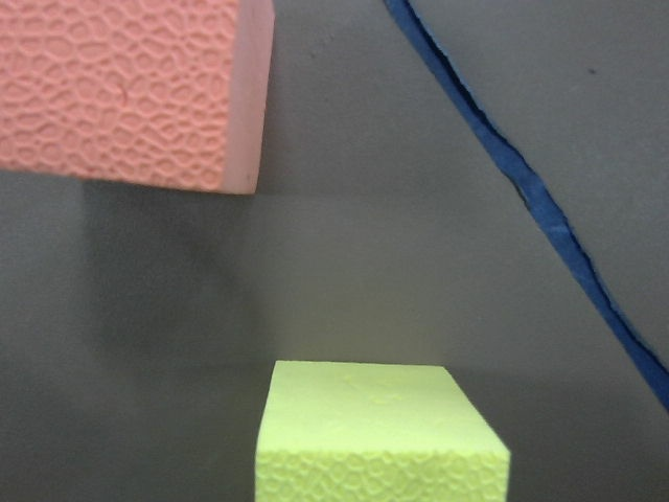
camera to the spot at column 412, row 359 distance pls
17.1 cm
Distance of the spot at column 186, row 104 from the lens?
10.1 cm
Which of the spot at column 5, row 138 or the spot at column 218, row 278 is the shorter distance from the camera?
The spot at column 5, row 138
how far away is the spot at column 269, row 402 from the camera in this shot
13.5 cm
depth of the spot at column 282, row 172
16.3 cm
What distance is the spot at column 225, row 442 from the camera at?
17.2 cm
